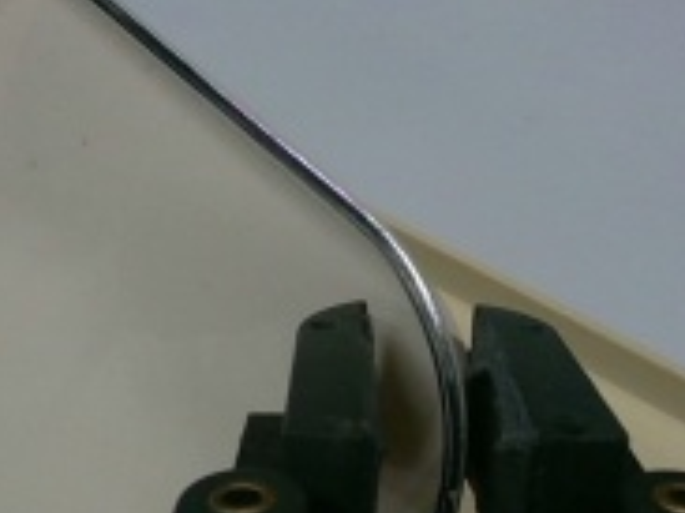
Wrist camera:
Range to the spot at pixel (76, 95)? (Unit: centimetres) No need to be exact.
15 centimetres.

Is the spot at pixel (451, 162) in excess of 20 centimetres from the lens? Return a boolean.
True

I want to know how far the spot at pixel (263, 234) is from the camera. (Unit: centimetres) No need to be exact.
12 centimetres.

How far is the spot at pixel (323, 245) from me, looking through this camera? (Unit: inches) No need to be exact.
4 inches.

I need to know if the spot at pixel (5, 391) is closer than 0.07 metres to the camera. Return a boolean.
False

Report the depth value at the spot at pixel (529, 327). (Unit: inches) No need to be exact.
4 inches.

